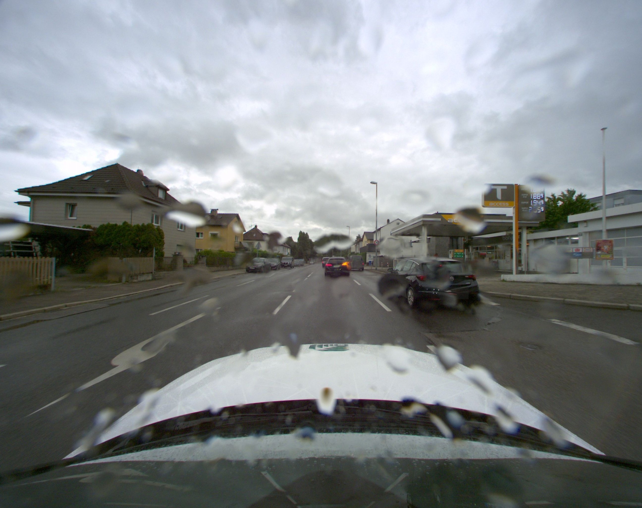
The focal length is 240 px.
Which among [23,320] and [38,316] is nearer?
[23,320]

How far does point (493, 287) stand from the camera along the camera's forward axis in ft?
31.2

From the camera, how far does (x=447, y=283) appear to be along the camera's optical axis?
593 centimetres

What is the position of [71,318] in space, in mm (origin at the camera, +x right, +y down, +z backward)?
(-6233, 1594, -5890)

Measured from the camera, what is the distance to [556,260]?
19128mm

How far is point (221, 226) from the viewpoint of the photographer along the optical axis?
40267 mm

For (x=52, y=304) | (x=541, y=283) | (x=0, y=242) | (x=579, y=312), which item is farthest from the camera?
(x=0, y=242)

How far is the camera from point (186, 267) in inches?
766

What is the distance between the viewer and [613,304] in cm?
598

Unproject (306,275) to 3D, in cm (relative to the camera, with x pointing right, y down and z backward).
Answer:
(-152, 182, -1940)

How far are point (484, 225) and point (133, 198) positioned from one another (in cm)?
3151

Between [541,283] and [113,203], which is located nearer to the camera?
[541,283]

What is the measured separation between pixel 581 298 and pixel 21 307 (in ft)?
51.4

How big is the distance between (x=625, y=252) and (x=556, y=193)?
70.5 feet

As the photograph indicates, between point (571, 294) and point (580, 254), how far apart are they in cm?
571

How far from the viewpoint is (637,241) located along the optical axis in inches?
578

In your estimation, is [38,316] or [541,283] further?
[541,283]

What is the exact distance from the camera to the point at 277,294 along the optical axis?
937 centimetres

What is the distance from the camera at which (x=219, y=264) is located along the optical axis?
24.0 metres

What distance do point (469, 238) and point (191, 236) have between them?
34912 millimetres

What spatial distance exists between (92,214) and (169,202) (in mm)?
6800

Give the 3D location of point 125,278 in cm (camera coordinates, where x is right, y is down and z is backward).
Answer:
(-1019, 132, -1222)

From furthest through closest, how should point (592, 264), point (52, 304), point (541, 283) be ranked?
1. point (592, 264)
2. point (541, 283)
3. point (52, 304)
